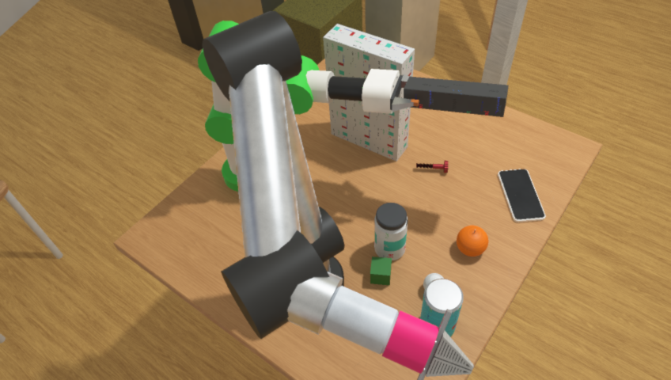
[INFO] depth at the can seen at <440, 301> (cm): 89.7
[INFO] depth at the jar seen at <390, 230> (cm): 101.0
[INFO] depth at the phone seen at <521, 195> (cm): 116.8
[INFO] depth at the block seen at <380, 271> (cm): 103.4
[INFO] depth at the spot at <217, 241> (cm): 114.6
